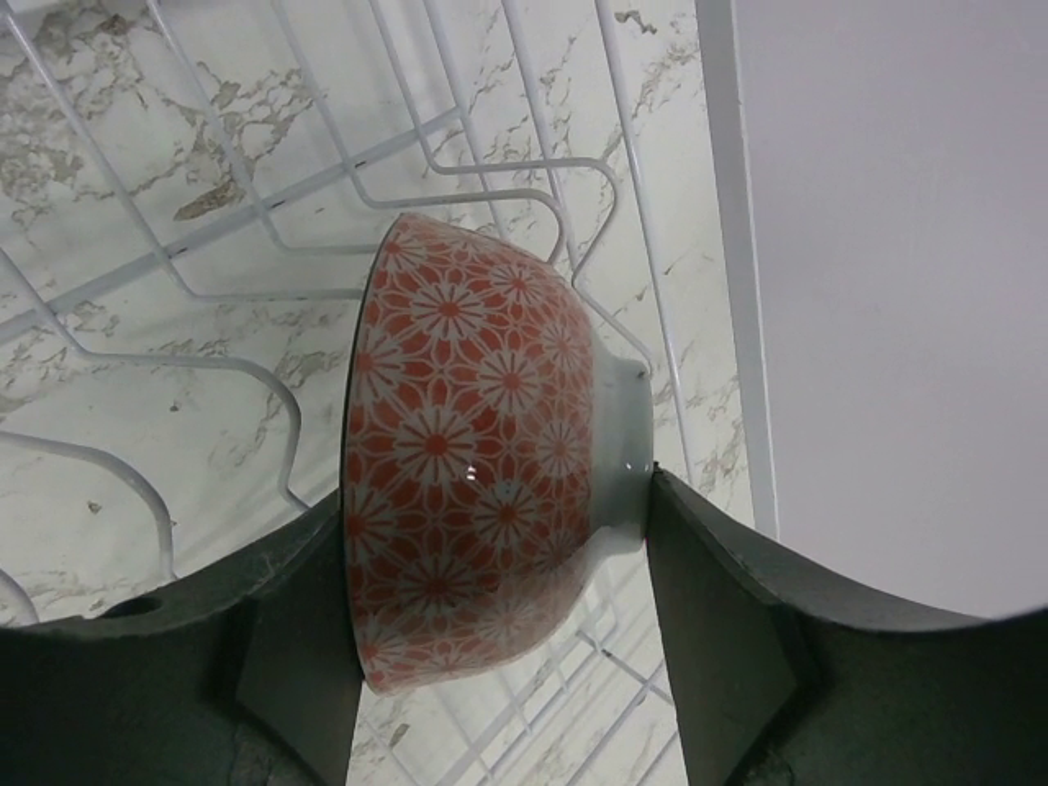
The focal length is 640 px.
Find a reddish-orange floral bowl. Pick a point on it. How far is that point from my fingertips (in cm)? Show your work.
Where the fingertips would meet: at (512, 484), depth ≈ 14.9 cm
Reddish-orange floral bowl: at (467, 441), depth ≈ 11.0 cm
Ahead = object depth − fingertip depth = 11.0 − 14.9 = -3.9 cm
Right of the fingertips ≈ -0.7 cm
Down from the fingertips ≈ -1.3 cm
Total distance = √(ahead² + right² + down²) = √((-3.9)² + (-0.7)² + (-1.3)²) = 4.2 cm
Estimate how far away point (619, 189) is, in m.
0.310
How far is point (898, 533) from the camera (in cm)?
44.2
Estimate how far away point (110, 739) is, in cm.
5.5
